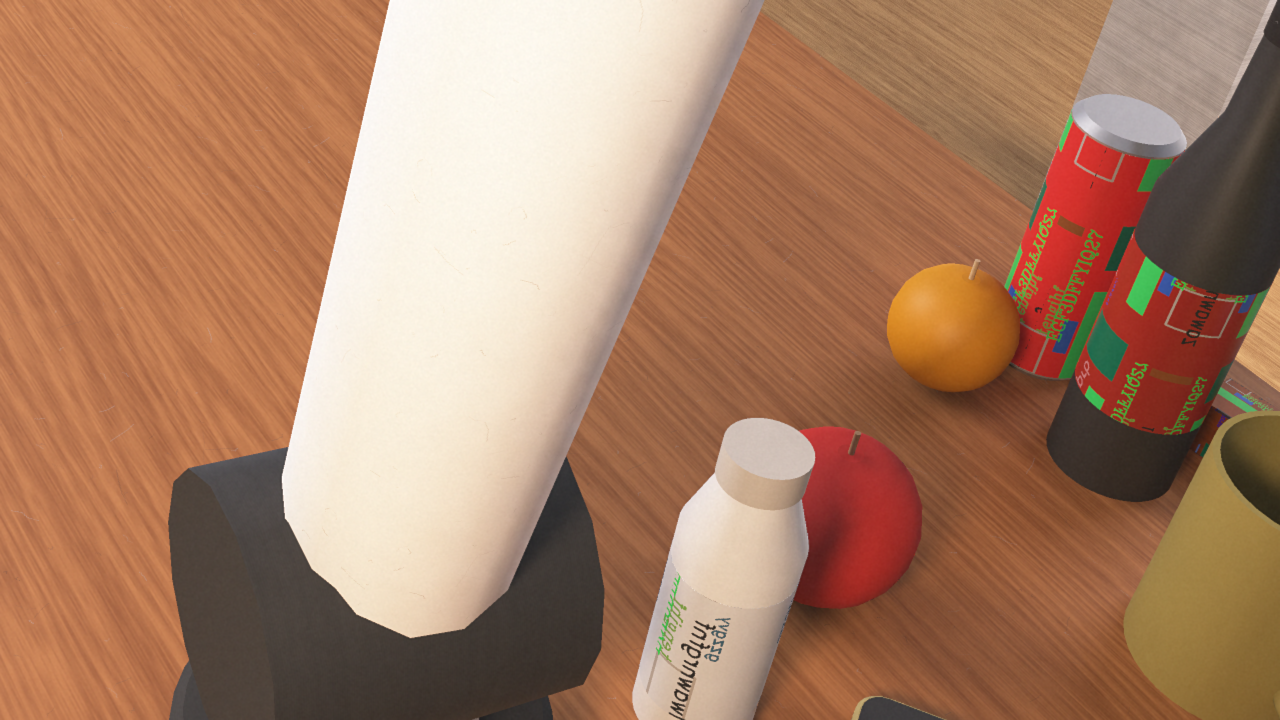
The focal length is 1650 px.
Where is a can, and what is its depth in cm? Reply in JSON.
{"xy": [1085, 226], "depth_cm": 75.1}
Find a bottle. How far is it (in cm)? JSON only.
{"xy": [729, 579], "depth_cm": 53.1}
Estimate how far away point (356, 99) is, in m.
0.901
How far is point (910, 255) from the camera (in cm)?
87.6
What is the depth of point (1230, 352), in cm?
69.8
